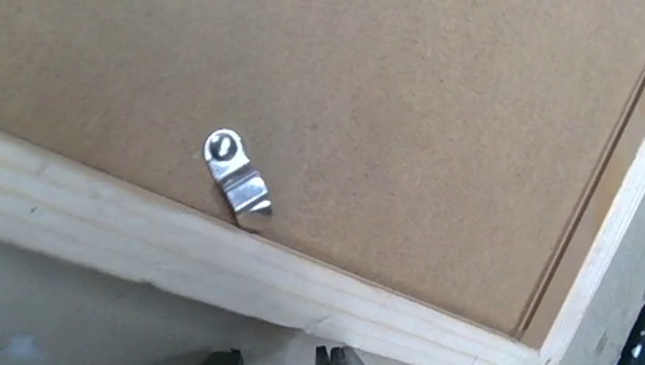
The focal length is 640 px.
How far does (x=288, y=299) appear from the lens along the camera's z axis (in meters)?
0.147

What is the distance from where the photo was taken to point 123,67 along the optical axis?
11.8cm

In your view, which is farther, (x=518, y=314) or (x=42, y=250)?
(x=518, y=314)

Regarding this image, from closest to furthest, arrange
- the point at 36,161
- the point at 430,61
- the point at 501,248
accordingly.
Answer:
the point at 36,161 → the point at 430,61 → the point at 501,248

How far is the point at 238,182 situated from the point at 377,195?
3.8cm

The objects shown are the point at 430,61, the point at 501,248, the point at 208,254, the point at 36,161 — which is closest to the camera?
the point at 36,161

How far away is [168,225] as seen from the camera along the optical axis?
0.415ft

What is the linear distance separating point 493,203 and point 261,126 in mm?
78

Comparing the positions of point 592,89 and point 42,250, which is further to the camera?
point 592,89

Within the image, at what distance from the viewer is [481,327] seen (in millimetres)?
187

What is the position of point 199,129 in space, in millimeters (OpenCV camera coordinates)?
(-25, -10, 129)

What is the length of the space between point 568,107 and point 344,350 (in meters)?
0.104

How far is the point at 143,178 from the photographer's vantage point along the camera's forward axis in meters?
0.125

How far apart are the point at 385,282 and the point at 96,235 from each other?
78mm

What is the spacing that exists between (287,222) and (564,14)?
9.8 centimetres

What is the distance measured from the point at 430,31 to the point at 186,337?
0.091 meters

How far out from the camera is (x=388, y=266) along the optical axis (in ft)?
0.542

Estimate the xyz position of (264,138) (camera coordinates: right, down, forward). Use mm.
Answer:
(-12, -9, 137)

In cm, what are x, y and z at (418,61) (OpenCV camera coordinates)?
(2.3, -2.8, 15.5)

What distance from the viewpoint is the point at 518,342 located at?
7.88 inches

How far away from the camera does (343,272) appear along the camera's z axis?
0.507ft

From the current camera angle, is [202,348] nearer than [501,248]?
Yes

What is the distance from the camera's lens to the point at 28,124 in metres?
0.111
